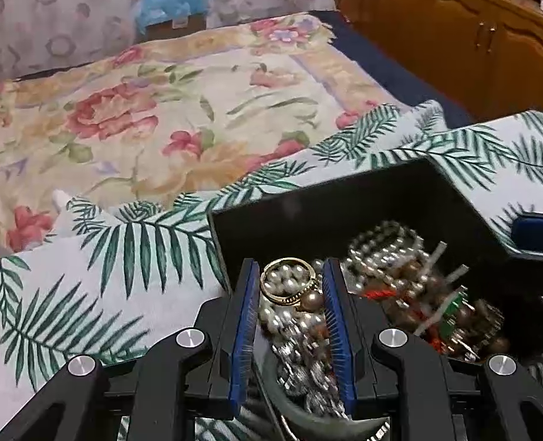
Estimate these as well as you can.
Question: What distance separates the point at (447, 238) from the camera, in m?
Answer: 0.189 m

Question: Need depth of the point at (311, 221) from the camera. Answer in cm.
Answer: 19.2 cm

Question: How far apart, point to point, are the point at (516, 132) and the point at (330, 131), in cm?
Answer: 48.6 cm

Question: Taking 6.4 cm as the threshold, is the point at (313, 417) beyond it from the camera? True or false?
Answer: true

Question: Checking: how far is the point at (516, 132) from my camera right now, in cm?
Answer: 29.6 cm

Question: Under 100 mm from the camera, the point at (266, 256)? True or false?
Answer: false

